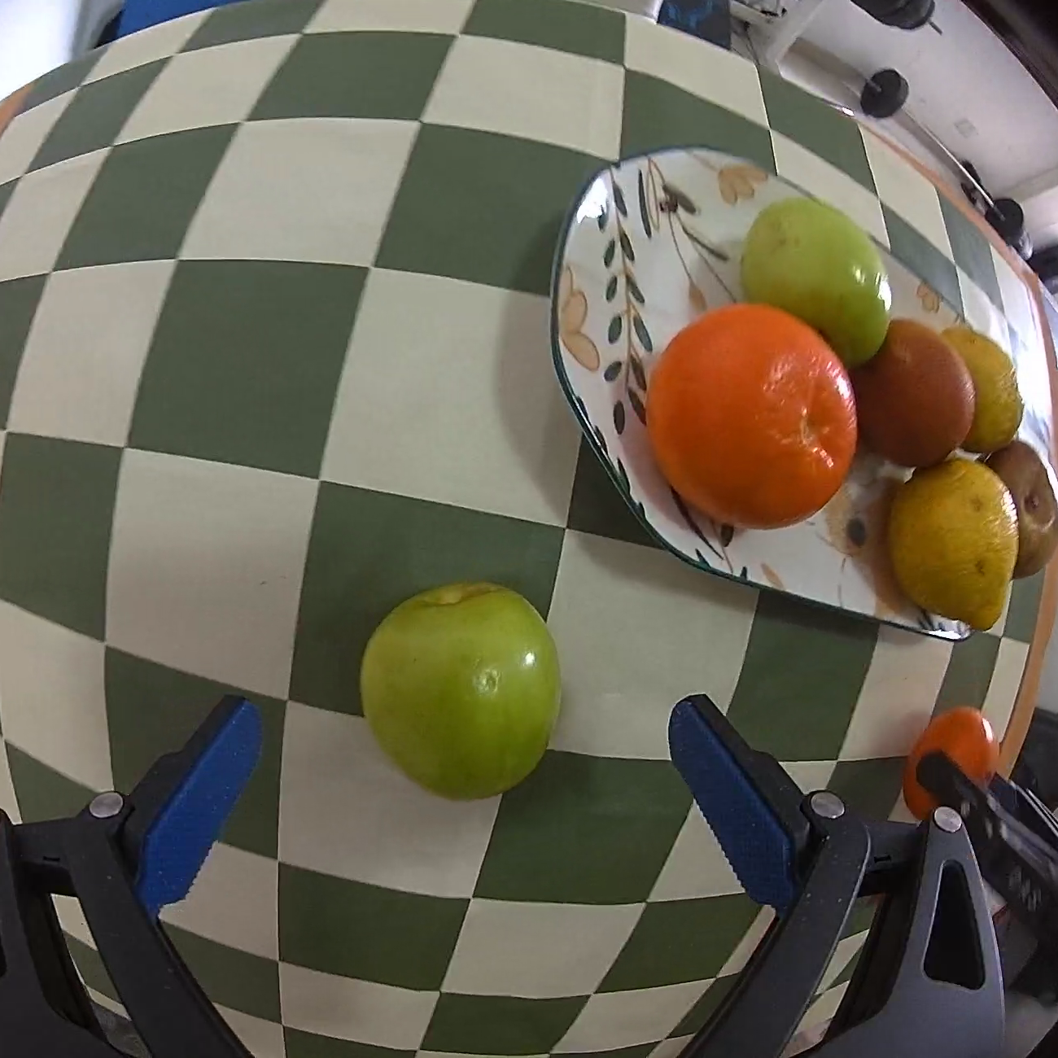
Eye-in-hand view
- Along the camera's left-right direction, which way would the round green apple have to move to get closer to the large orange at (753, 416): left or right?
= right
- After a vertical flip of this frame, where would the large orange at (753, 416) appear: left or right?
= right
